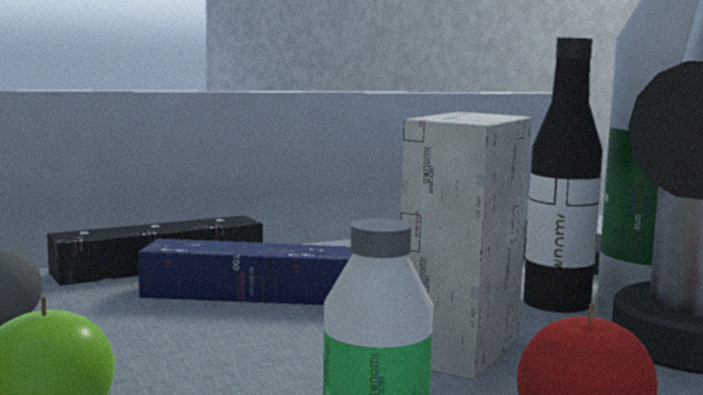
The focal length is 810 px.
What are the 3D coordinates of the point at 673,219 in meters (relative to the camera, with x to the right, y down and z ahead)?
(0.232, 0.016, 0.573)

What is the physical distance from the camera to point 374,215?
1.23 meters

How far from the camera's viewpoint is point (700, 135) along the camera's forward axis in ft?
1.76

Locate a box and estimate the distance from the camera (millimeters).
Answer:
[468, 230], 526 millimeters

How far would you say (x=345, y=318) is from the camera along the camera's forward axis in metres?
0.39

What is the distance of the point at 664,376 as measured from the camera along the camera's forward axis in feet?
1.80

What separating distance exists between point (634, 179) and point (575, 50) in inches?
4.85

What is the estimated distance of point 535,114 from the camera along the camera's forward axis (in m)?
1.33

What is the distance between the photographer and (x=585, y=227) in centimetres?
67.1

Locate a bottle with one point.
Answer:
[377, 354]

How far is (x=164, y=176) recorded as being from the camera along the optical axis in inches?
42.51

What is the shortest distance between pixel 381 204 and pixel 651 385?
2.687 ft

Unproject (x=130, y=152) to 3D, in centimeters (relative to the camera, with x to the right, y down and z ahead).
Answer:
(-28.0, -5.7, 105.6)

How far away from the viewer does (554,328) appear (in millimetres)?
444

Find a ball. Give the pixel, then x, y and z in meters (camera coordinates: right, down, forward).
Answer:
(0,287), at (-0.254, 0.065, 0.610)

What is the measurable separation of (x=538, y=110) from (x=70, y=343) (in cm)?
102.1
